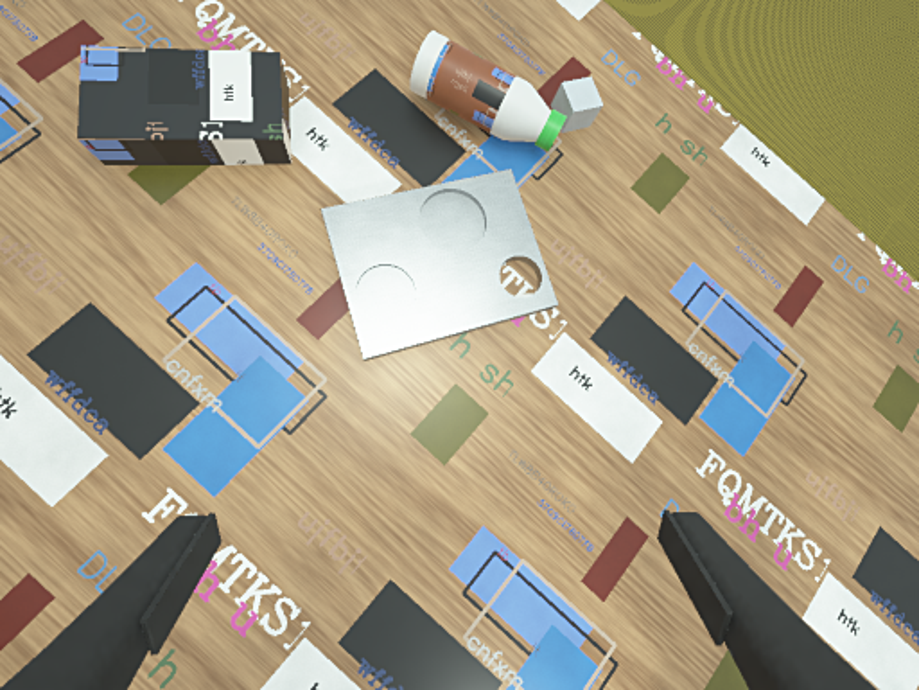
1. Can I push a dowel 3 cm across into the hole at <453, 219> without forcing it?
yes
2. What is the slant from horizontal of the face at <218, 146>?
88°
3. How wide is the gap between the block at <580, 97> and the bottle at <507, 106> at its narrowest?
1 cm
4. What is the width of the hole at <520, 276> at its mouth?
4 cm
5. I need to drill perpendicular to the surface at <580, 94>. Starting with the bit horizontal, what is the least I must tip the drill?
90°
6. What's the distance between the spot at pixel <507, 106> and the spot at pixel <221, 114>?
21 cm
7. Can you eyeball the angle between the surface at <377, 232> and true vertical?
90°
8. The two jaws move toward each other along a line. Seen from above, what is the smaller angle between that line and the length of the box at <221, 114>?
6°
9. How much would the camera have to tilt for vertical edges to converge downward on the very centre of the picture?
14°
